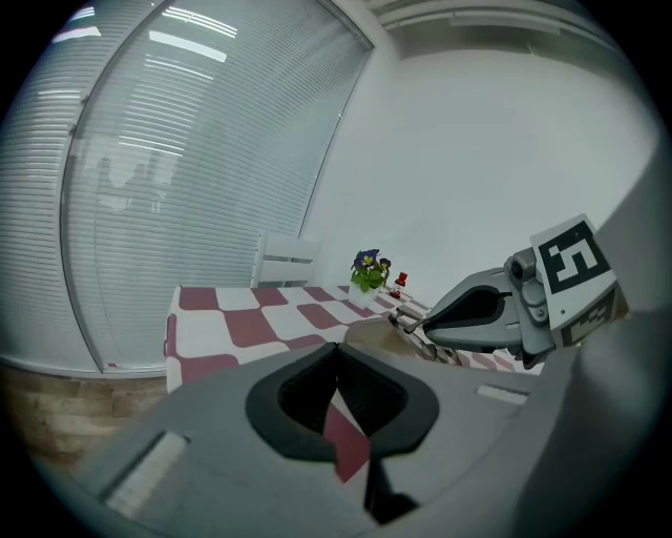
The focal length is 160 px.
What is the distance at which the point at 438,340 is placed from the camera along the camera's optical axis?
0.143 metres

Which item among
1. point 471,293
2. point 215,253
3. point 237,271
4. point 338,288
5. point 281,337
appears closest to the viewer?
point 471,293

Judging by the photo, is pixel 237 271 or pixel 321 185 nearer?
pixel 237 271

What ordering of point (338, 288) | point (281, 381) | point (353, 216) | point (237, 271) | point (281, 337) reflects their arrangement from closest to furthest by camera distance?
point (281, 381) → point (281, 337) → point (338, 288) → point (237, 271) → point (353, 216)

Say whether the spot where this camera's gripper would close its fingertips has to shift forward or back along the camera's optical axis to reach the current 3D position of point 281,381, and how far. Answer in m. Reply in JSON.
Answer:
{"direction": "back", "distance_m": 0.052}

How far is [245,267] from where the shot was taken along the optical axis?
0.682 m

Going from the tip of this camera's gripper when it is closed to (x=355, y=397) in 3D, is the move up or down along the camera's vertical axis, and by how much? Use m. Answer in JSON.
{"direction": "down", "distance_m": 0.027}

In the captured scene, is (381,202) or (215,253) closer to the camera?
(215,253)

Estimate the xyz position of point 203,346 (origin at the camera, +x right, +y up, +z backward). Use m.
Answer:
(-0.160, -0.095, -0.146)

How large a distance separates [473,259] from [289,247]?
2.716 ft

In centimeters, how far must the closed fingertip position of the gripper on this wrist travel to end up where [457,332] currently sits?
11.8

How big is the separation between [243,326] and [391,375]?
222 mm

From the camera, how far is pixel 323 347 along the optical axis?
0.321ft

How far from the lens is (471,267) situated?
0.529m

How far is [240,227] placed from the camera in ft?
1.997

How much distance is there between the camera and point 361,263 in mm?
377

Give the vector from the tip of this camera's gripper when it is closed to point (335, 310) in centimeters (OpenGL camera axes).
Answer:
(-0.8, -4.6, -24.7)

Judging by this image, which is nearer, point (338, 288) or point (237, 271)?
point (338, 288)

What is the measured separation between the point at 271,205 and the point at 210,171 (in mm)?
291

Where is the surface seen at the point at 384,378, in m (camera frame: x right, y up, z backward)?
(0.023, -0.052, -0.063)

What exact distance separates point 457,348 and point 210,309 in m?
0.334

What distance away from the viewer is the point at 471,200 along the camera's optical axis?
52.4 centimetres

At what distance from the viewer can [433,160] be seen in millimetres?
623

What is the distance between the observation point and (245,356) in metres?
0.162

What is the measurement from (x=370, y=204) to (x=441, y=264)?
0.494 meters

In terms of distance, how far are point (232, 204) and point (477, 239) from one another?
1009 millimetres

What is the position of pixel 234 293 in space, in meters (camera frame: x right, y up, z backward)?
(-0.198, -0.051, -0.279)
